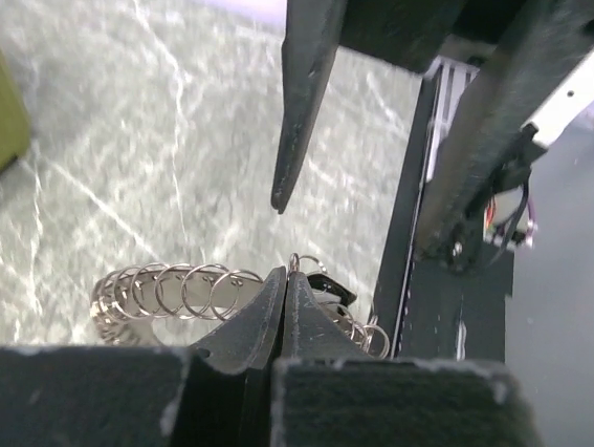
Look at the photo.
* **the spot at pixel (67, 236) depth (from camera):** 42.7 cm
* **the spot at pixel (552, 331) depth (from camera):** 45.1 cm
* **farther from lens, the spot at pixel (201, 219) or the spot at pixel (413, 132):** the spot at pixel (413, 132)
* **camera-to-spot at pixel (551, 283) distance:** 48.6 cm
